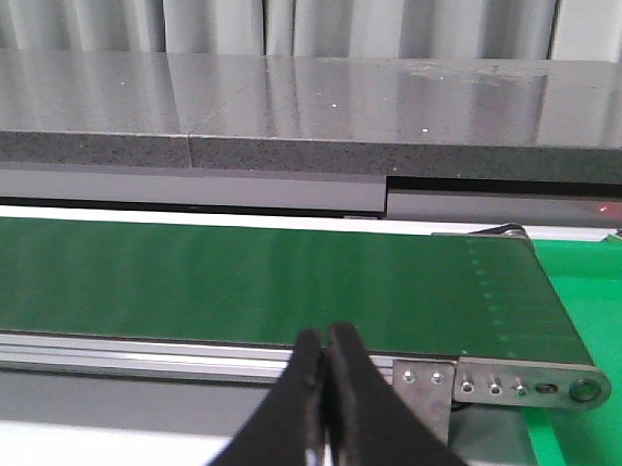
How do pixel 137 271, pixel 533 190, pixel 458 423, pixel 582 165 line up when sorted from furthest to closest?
pixel 533 190, pixel 582 165, pixel 137 271, pixel 458 423

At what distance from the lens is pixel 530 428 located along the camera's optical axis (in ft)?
0.981

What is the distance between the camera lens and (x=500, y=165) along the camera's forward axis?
0.562 m

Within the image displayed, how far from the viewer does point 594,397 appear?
28.8cm

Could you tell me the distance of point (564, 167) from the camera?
555 mm

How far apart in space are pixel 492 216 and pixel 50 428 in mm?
477

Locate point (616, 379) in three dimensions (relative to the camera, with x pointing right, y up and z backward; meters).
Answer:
(0.211, -0.101, -0.372)

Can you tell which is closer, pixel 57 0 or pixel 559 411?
pixel 559 411

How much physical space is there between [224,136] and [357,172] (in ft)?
0.500

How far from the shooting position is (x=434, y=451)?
0.069 metres

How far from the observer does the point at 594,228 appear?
1.939 ft

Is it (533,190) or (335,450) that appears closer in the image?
(335,450)

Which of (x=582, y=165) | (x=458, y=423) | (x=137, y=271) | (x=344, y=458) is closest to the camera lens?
(x=344, y=458)

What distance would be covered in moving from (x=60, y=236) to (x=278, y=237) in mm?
172

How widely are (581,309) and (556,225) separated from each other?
180 millimetres

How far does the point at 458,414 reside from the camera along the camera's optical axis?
1.149 feet

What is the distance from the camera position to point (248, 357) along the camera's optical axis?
1.012 feet

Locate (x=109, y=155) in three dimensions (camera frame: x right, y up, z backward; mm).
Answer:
(-229, 88, -615)

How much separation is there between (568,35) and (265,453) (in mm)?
1205

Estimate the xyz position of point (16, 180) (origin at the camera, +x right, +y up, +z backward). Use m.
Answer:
(-0.354, 0.063, -0.657)

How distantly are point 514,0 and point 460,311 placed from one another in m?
0.969

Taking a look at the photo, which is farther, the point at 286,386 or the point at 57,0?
the point at 57,0

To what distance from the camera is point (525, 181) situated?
592mm
